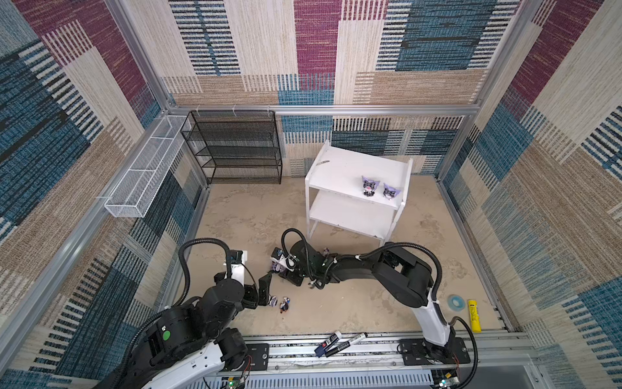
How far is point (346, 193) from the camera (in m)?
0.726
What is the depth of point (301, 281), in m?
0.847
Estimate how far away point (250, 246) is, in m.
0.999
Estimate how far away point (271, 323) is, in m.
0.814
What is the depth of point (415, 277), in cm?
53.8
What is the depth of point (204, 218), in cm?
110.1
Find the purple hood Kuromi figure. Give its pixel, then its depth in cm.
(389, 192), 68.0 cm
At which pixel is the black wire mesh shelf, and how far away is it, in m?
(232, 151), 1.140 m
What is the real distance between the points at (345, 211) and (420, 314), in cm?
41.2
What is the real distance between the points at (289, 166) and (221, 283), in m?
0.815
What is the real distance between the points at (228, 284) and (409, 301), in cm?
38.7
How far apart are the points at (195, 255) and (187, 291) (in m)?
0.494
